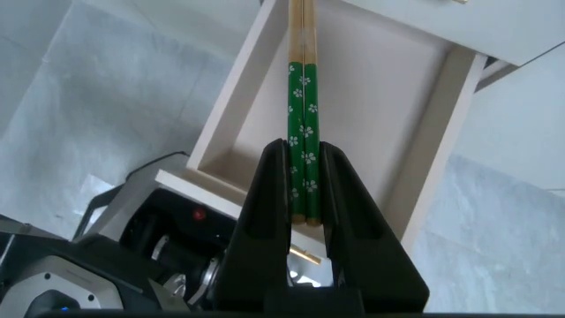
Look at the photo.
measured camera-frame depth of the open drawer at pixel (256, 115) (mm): 583
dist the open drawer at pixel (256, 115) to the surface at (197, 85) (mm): 528
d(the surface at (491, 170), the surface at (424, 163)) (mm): 620
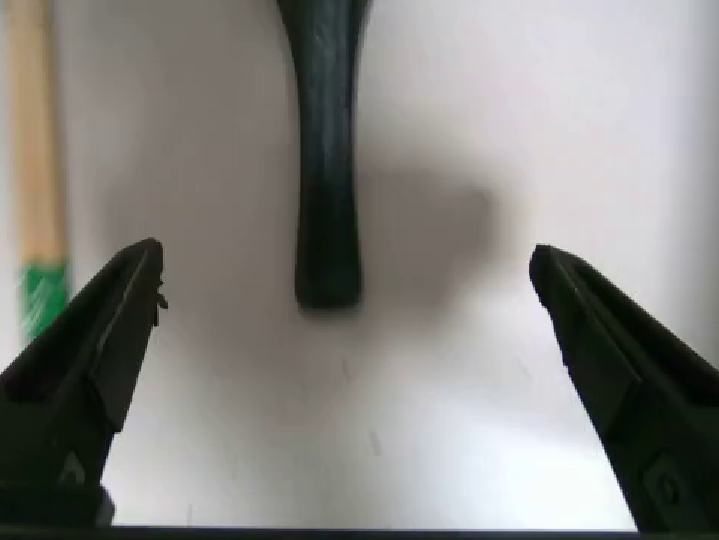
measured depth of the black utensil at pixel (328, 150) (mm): 151
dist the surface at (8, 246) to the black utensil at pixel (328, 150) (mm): 108
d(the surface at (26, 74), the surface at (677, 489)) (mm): 193
